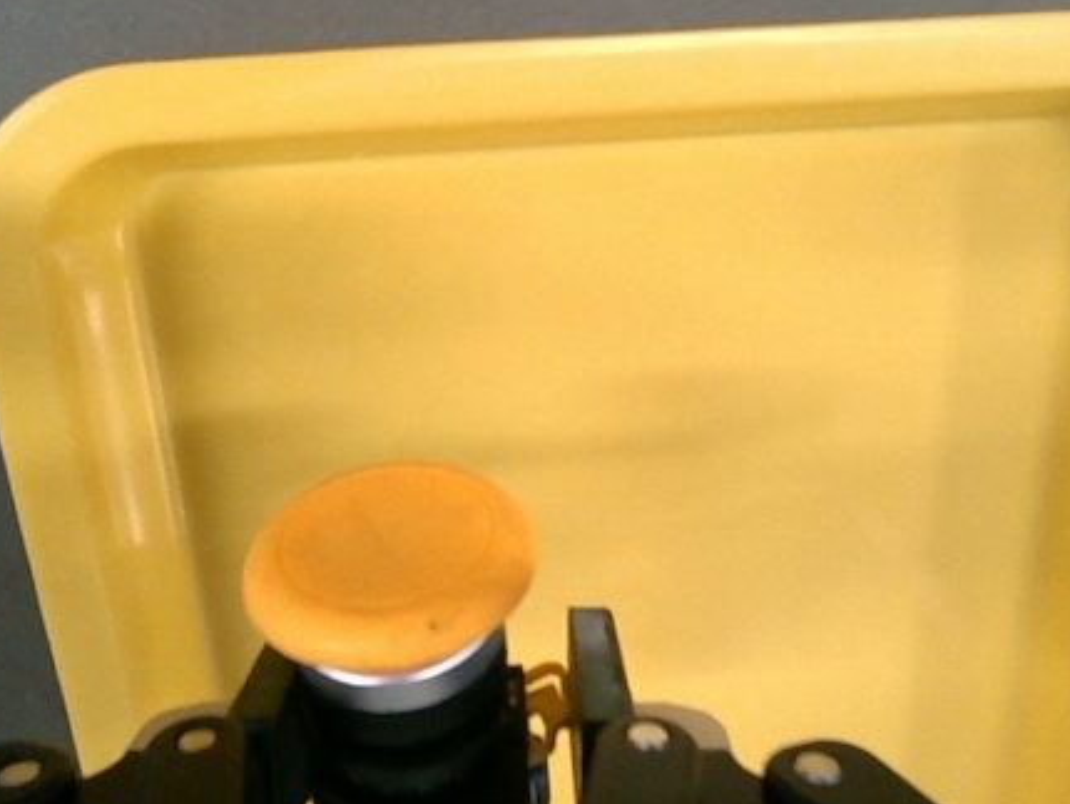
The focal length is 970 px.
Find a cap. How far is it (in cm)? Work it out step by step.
Pixel: (386, 566)
Edge pixels: (246, 614), (532, 528)
Size in pixels = sqrt((532 - 246)^2 + (614 - 528)^2) = 299 px
True size: about 3.9 cm
Depth = focal length * true size / size in pixels = 970 * 3.9 / 299 = 12.7 cm
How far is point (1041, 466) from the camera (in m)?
0.247
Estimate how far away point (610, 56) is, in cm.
17.8
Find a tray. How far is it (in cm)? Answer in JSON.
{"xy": [683, 354], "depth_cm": 22.8}
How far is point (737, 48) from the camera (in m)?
0.179
